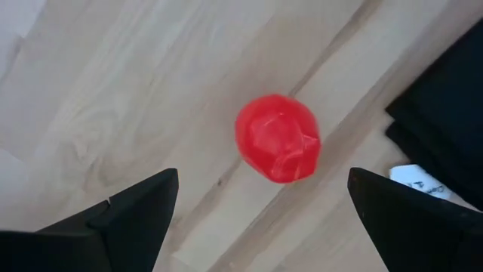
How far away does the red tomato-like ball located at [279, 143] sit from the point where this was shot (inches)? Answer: I'd say 5.9 inches.
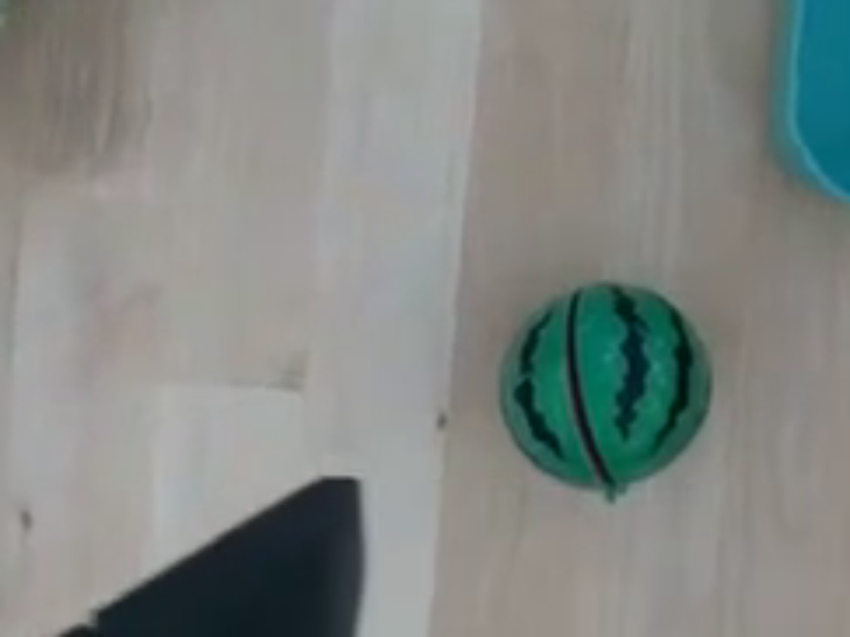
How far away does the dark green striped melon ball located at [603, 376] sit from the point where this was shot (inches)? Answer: I'd say 12.6 inches.
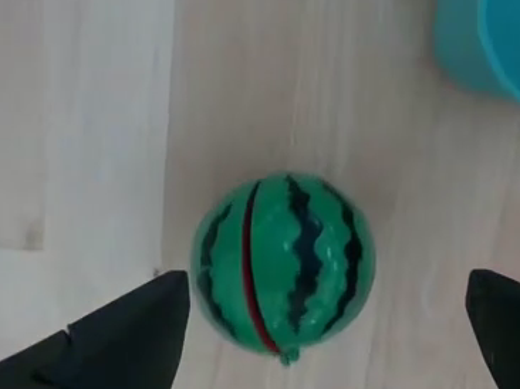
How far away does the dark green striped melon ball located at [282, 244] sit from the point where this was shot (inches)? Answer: I'd say 5.2 inches.
